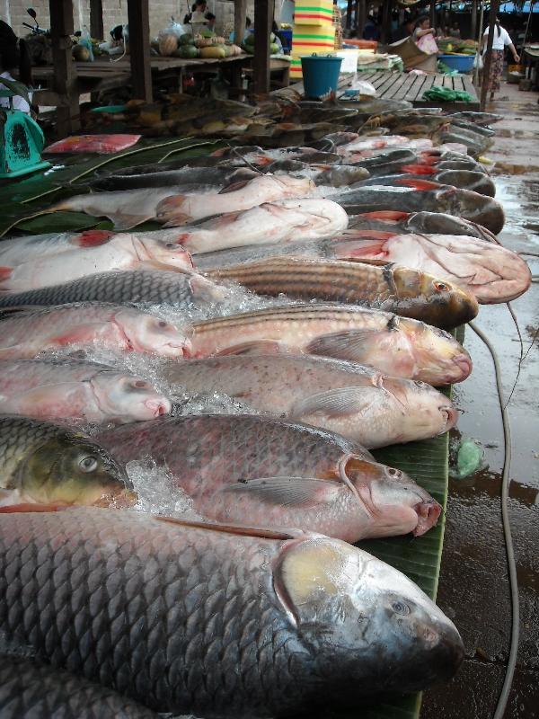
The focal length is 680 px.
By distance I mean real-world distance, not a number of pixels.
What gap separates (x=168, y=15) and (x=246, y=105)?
14.1 meters

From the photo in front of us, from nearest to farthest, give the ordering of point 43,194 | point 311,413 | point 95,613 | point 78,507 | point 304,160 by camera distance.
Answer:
point 95,613, point 78,507, point 311,413, point 43,194, point 304,160

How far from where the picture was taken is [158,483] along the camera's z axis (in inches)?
77.1

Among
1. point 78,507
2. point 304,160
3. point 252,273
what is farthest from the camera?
point 304,160

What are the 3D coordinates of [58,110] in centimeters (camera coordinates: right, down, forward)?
(-277, -326, 895)

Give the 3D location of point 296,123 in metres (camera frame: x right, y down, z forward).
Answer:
(0.37, -3.31, 9.55)

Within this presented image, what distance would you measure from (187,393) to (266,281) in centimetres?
102

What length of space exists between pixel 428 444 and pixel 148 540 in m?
1.37

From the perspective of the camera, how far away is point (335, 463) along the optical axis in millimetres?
1938

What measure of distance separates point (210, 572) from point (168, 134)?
8.26 m

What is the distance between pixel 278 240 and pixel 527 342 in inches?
78.7

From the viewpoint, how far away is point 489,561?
290 centimetres

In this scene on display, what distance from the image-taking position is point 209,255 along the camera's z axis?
3.84 metres

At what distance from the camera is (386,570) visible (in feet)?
4.97

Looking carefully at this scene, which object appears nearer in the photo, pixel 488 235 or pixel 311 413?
pixel 311 413

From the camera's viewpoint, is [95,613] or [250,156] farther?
[250,156]

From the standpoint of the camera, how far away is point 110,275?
314 centimetres

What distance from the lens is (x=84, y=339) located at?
8.76 feet

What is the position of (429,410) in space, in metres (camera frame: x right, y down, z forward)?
(0.58, 0.18, 2.46)

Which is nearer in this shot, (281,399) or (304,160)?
(281,399)

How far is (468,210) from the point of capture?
4.63m

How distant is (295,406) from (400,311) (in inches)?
38.5

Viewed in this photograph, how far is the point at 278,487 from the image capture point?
1.85m
